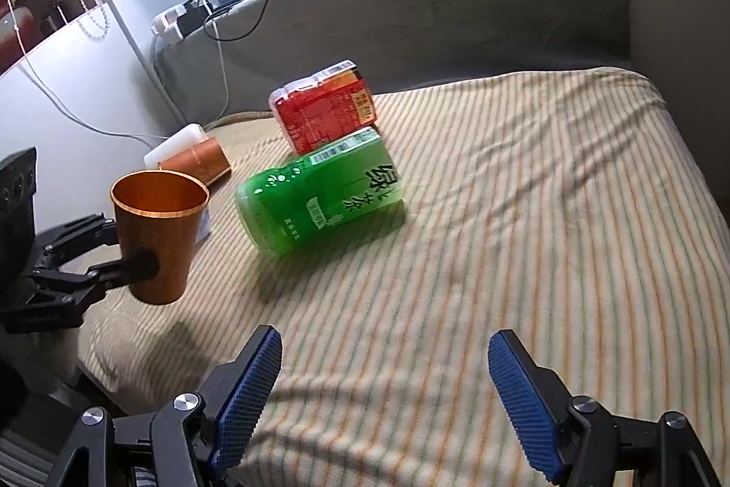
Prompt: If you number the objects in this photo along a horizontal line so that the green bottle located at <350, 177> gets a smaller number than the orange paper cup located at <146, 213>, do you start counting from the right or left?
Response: Right

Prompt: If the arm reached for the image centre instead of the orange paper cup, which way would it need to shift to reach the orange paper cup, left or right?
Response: Left

